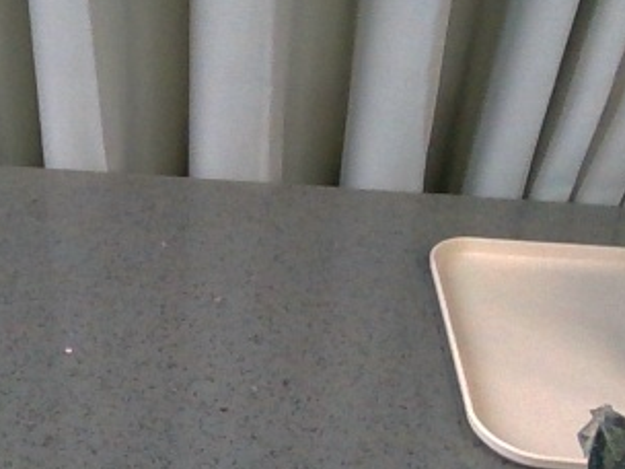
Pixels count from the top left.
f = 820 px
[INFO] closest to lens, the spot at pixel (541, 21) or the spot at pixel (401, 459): spot at pixel (401, 459)
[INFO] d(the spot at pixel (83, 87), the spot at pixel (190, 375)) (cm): 28.9
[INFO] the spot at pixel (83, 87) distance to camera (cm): 64.5
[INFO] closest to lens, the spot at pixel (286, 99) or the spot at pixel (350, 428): spot at pixel (350, 428)
